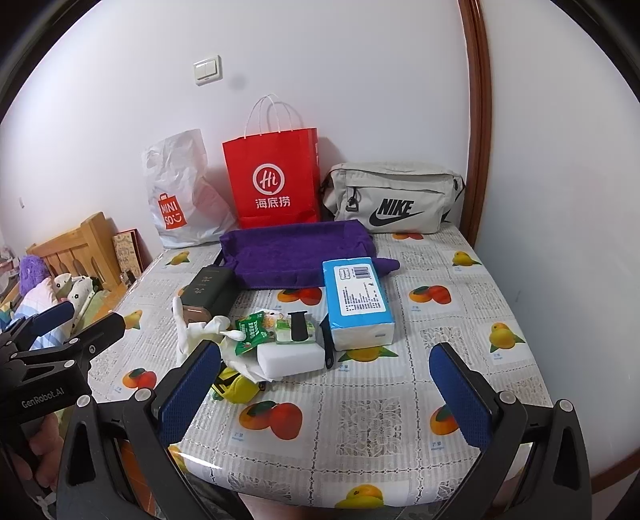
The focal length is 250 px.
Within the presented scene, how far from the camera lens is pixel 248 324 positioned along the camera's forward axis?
1.276 ft

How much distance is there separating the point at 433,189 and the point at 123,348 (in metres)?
0.812

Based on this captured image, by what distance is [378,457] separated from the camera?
0.221 metres

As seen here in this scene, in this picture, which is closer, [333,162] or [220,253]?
[220,253]

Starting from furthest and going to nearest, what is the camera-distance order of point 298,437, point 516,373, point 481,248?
point 481,248 → point 516,373 → point 298,437

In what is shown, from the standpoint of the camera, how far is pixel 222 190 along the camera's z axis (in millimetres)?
728

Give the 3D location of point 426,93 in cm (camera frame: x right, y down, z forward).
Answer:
(29.4, -52.2, 53.3)

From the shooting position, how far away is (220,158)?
0.666 meters

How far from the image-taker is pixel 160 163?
0.480m

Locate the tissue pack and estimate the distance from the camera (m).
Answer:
[356,300], 0.358 m

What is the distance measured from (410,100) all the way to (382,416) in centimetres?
75.4

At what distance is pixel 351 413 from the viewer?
0.272 metres

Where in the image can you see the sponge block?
(290, 358)

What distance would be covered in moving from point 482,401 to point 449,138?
783 millimetres

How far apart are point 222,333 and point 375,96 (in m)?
0.693

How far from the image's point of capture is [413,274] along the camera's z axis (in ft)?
1.618

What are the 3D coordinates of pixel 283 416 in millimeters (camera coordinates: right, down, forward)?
(-54, 185, 273)

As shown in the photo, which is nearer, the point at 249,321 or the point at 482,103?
the point at 249,321

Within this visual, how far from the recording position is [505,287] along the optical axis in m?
0.570
